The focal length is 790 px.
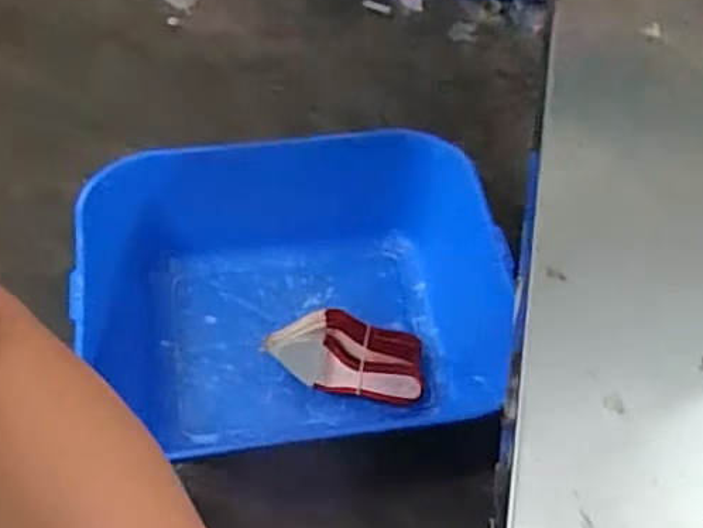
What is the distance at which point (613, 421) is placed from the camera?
14.65 inches

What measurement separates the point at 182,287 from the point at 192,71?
571mm

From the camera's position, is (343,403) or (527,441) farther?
(343,403)

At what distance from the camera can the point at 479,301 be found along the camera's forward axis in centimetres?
123.1

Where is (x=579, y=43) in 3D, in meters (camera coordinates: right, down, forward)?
(0.153, -0.145, 0.553)

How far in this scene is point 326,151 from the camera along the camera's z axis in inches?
51.09

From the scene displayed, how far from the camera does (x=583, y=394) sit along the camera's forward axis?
0.38 meters

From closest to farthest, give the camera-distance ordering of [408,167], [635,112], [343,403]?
1. [635,112]
2. [343,403]
3. [408,167]

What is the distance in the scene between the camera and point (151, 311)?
121.8 cm

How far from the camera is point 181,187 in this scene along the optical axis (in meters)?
1.28

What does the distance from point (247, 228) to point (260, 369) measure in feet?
0.88

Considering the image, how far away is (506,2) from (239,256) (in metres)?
0.90

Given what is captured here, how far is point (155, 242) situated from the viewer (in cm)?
127.6

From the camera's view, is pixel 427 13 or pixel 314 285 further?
pixel 427 13

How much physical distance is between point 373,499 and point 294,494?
4.50 inches

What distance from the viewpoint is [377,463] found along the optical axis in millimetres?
1098

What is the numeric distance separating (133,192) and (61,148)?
1.288 feet

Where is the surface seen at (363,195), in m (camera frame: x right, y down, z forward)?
(0.019, -0.106, 1.317)

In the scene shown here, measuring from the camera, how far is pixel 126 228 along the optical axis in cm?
123.0

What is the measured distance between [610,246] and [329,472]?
0.76 metres

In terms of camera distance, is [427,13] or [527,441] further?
[427,13]

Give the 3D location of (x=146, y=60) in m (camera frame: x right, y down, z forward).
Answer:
(-0.415, -0.403, 1.658)

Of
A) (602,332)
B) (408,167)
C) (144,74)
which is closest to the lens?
(602,332)
